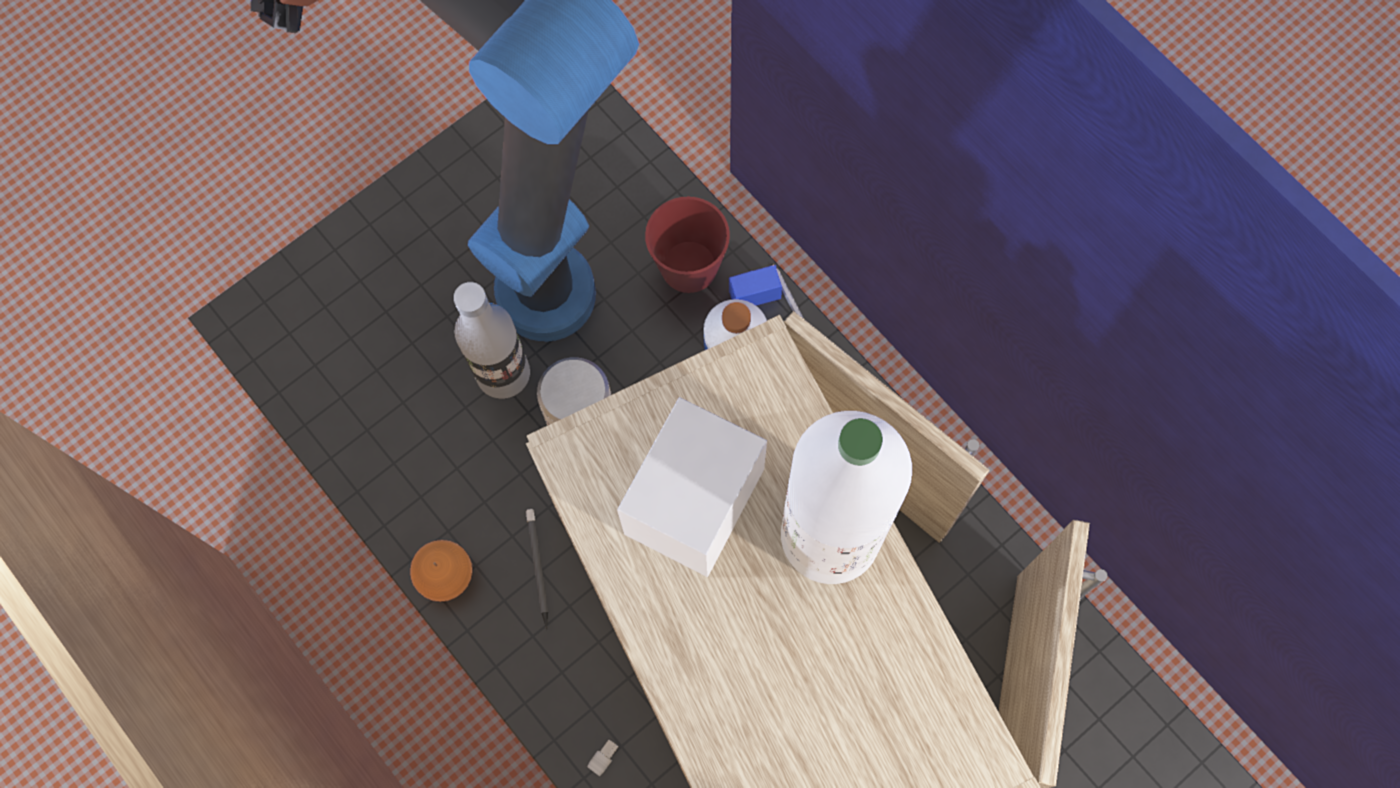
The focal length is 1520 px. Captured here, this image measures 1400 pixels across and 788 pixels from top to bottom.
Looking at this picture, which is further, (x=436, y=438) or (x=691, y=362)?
(x=436, y=438)

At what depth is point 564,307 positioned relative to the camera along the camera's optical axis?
5.441 feet

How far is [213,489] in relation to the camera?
2.393 meters

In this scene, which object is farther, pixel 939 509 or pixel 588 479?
pixel 939 509

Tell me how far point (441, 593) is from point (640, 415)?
334mm

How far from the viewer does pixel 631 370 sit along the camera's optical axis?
167.2 centimetres

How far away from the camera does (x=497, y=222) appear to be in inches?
59.23

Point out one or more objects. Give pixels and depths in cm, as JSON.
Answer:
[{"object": "plug", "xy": [602, 758], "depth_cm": 153.6}, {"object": "bottle", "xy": [490, 343], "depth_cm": 151.8}]

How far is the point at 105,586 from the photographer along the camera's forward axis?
1.462 metres

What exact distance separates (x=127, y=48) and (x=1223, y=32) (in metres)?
1.897

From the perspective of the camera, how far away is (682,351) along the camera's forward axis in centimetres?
167.8

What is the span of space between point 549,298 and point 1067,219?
22.63 inches

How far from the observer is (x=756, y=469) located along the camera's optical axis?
4.248 feet

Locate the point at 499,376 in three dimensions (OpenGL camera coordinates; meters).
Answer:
(-0.211, 0.018, -1.594)

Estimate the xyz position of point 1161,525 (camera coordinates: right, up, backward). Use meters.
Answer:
(0.616, -0.176, -2.023)

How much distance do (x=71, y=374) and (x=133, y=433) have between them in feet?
0.493

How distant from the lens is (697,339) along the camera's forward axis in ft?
5.519

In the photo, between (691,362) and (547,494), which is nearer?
(691,362)
